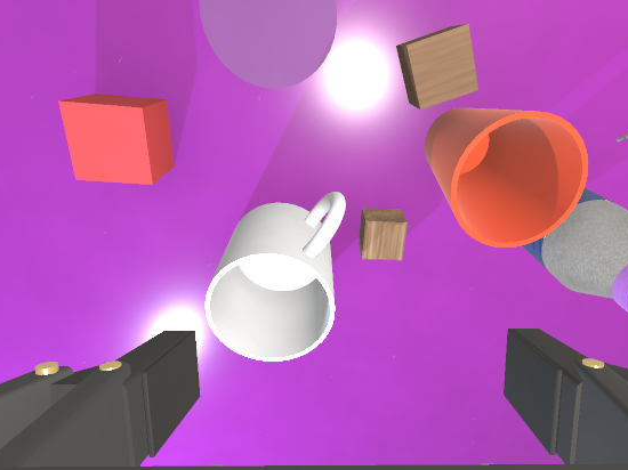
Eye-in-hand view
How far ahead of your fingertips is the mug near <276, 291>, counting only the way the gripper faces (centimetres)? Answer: 21.8 cm along the approach axis.
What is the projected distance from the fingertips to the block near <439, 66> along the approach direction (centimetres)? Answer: 14.2 cm from the fingertips.
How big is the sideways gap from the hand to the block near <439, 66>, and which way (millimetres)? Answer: About 53 mm to the right.
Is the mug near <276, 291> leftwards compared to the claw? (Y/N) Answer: Y
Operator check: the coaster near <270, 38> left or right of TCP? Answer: left
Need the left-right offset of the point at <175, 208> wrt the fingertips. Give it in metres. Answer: 0.135 m to the left to line up with the point at <175, 208>.
